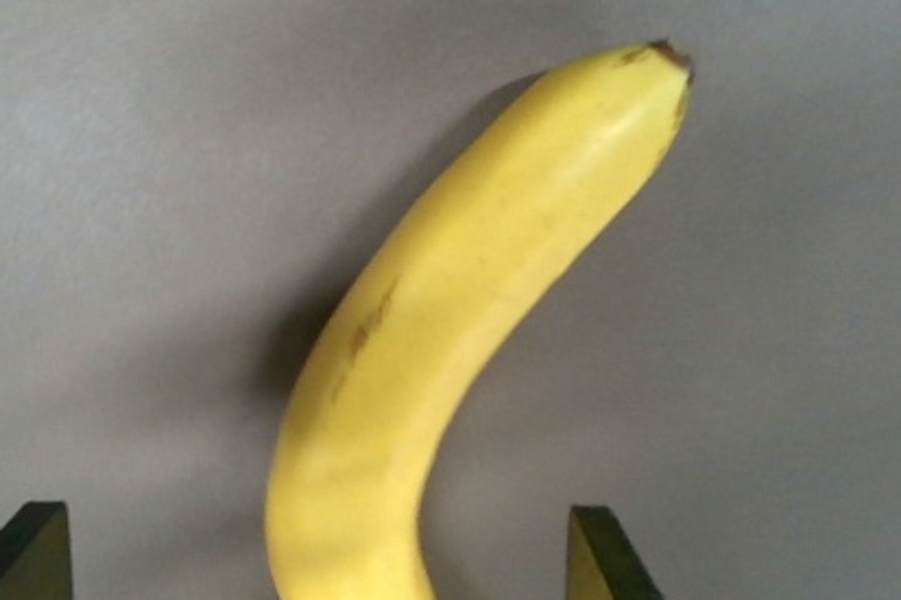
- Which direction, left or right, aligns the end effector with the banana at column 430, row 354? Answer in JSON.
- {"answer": "right"}
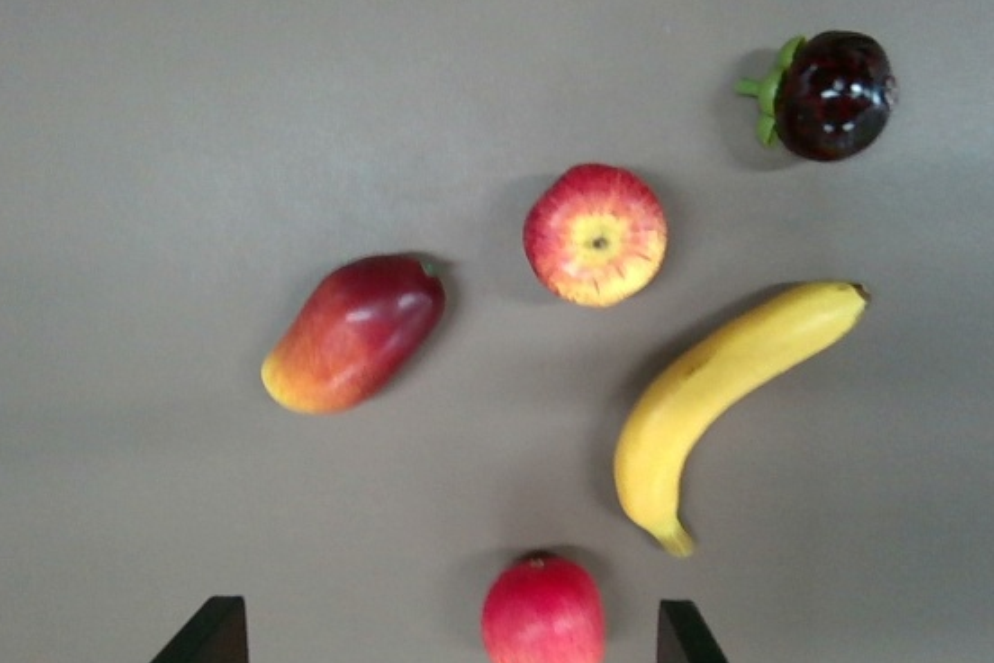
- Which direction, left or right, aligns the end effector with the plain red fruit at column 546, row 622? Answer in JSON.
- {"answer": "right"}
